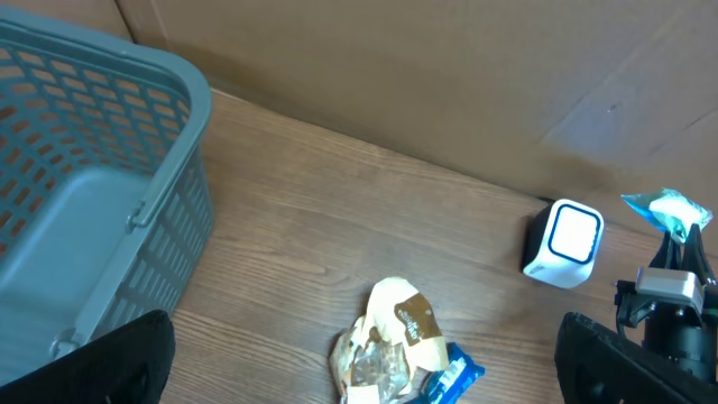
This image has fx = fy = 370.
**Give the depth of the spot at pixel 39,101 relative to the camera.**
Approx. 44.8 centimetres.

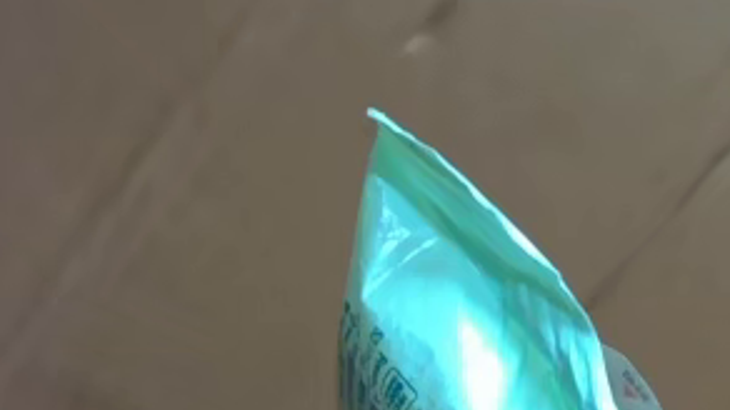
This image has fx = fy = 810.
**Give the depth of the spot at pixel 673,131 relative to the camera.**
Approx. 24.7 centimetres.

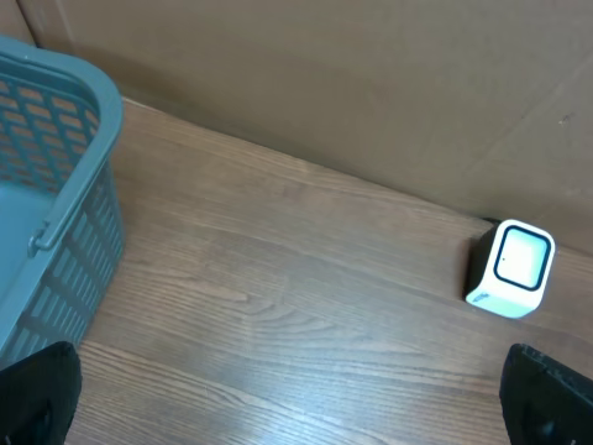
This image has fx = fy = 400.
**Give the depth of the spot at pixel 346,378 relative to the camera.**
Approx. 54.6 centimetres.

